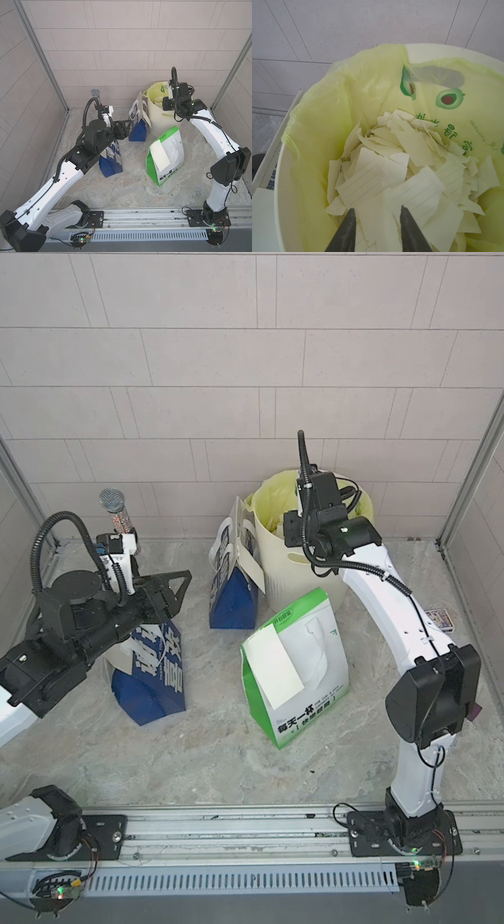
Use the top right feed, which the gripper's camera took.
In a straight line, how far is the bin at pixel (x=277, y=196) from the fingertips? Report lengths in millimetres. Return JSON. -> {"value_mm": 79}
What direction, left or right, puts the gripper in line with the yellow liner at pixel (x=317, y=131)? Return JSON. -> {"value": "left"}
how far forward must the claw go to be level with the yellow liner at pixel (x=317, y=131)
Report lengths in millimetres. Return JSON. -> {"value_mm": 83}
